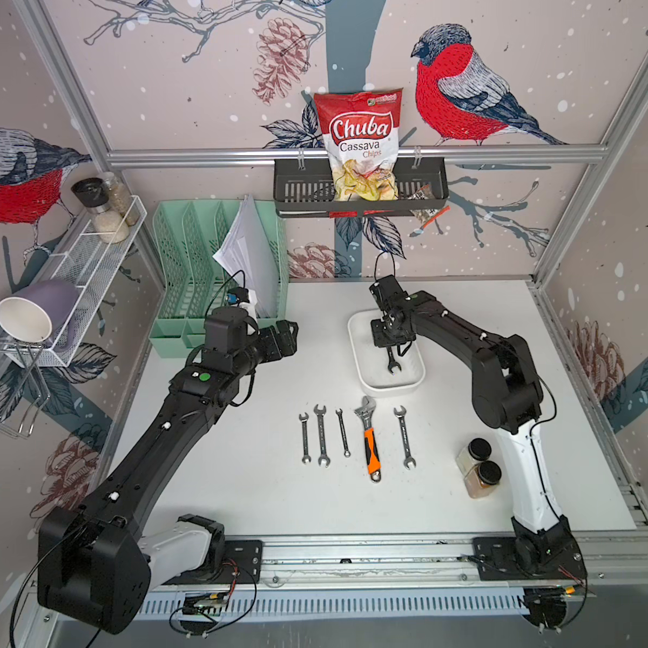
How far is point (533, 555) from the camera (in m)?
0.66
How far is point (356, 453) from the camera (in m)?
0.89
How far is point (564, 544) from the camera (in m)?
0.66
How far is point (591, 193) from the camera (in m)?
1.01
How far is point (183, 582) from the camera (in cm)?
72.3
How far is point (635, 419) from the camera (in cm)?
90.0
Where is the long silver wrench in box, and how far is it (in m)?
(409, 460), 0.873 m
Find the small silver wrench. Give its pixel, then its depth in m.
(306, 459), 0.875 m
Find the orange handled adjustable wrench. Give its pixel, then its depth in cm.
(374, 469), 85.7 cm
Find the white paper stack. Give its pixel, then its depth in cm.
(248, 250), 95.2 cm
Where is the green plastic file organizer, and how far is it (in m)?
(188, 235), 1.043 m
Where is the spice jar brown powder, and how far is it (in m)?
(481, 479), 0.755 m
